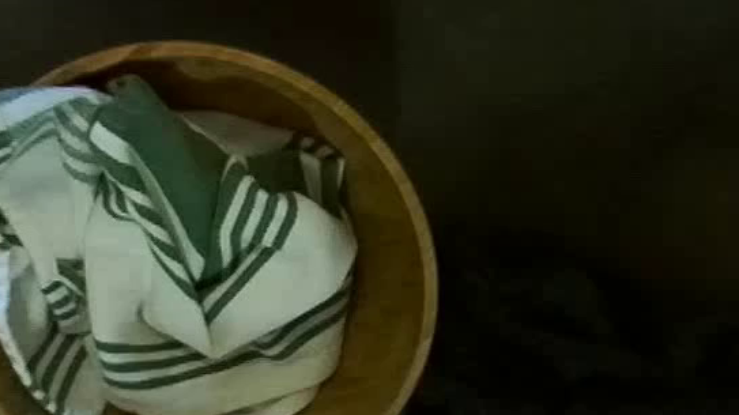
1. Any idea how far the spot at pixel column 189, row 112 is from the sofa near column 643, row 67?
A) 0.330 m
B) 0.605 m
A
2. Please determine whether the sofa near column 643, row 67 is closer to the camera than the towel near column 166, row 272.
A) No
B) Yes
A
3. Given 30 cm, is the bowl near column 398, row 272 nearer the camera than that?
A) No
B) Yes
A
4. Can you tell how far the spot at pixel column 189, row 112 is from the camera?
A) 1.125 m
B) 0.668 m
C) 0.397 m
B
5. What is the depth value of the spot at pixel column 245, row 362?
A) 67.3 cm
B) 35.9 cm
A
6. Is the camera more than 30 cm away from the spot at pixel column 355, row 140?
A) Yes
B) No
A
